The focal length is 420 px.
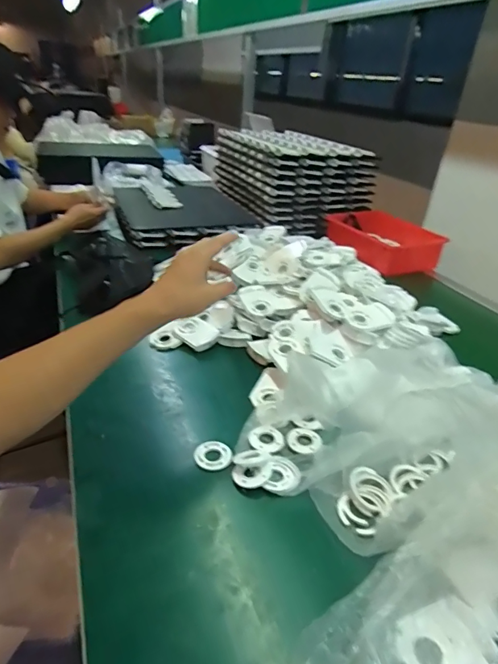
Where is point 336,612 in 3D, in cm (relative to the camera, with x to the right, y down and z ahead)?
(7.3, 23.4, 35.0)

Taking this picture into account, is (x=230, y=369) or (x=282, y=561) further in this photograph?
(x=230, y=369)

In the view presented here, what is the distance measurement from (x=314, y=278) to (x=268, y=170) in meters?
0.598

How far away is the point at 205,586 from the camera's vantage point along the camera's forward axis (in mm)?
383

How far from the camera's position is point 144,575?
0.391 m

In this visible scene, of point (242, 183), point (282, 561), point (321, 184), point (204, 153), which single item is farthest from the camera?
point (204, 153)

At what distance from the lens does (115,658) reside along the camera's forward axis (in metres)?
0.335

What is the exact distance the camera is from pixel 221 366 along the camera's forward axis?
2.273 ft

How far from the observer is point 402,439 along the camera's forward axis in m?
0.532

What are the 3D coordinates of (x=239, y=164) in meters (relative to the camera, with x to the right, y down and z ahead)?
(-0.034, -0.568, 1.416)

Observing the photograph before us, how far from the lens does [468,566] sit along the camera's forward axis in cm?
39.8

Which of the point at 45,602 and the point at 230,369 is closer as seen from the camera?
the point at 230,369

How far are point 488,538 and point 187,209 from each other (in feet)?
4.758

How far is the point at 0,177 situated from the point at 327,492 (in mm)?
1226

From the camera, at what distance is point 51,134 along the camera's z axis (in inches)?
79.95

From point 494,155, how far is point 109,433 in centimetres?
140.1

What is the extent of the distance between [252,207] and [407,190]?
61.8 cm

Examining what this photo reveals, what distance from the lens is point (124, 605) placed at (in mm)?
369

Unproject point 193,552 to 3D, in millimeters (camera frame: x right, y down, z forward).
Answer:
(-55, 216, 411)

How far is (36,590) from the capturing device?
0.976 metres

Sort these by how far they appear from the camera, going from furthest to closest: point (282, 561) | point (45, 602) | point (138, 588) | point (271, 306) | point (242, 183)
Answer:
point (242, 183), point (45, 602), point (271, 306), point (282, 561), point (138, 588)

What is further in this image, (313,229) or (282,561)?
(313,229)

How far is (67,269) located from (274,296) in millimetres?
554
